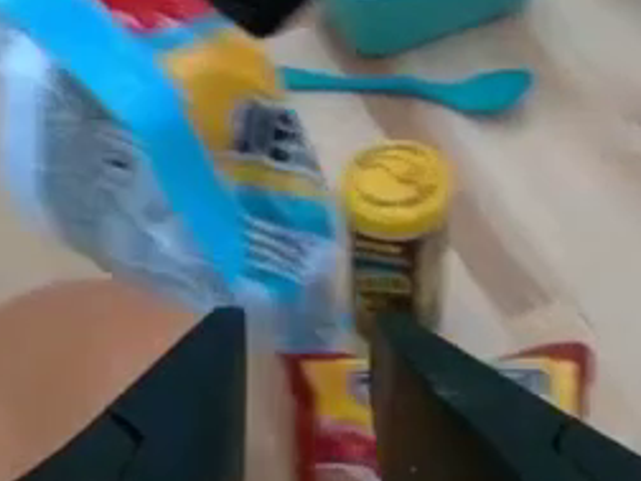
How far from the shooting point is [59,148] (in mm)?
155

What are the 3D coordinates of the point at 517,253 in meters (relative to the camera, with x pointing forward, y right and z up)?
(0.468, 0.107, -0.006)

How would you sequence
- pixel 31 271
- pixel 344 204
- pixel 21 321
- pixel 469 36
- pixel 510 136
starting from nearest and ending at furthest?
pixel 344 204, pixel 21 321, pixel 31 271, pixel 510 136, pixel 469 36

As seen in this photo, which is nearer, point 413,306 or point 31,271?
point 413,306

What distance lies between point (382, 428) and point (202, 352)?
0.079ft

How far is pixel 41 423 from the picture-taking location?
40.0 cm

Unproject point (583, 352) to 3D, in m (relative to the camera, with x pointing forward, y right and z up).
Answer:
(0.387, 0.117, -0.050)

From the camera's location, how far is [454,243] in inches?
18.72

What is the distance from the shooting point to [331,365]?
1.229 ft

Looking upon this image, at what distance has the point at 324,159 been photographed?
51.7 cm

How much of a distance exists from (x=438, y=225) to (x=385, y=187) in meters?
0.03

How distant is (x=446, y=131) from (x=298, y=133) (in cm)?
36.9

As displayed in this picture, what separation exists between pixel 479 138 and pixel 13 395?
0.31 metres

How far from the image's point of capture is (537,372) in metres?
0.37

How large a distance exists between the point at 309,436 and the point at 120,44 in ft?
0.88

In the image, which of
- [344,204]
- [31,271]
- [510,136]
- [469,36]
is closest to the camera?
[344,204]

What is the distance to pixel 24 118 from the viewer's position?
155mm

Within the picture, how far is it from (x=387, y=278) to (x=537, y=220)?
0.13m

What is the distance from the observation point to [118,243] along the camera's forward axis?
0.16 meters

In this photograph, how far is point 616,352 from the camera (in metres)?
0.43

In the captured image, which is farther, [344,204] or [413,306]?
[413,306]

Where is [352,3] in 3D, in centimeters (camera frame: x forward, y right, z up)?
(52.6, 1.9, 15.1)

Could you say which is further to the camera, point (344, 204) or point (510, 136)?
point (510, 136)
